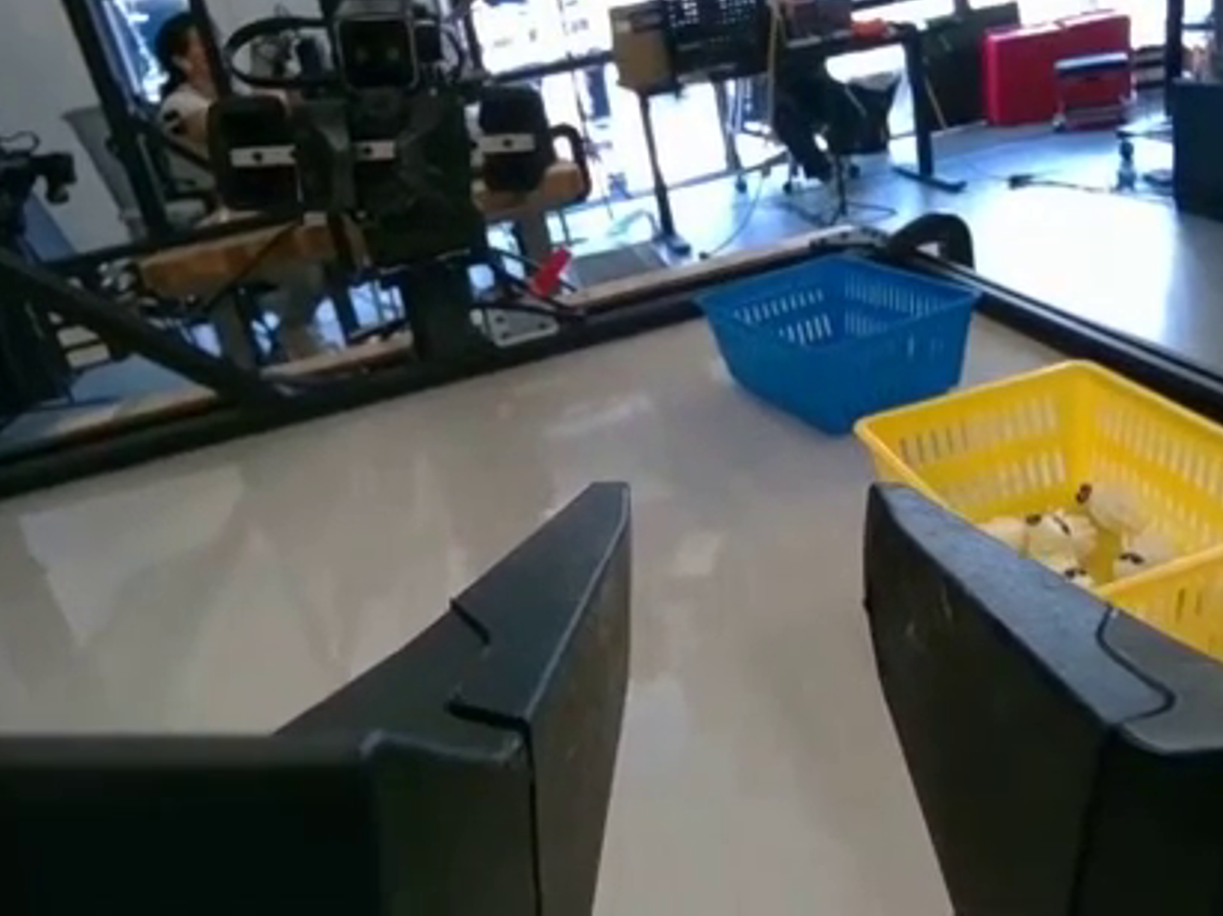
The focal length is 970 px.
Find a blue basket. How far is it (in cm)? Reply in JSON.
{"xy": [846, 352], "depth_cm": 51.2}
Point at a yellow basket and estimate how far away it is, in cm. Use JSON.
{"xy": [998, 444], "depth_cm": 42.2}
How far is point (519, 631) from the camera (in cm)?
7.1
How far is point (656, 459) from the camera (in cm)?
53.6
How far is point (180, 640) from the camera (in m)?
0.448
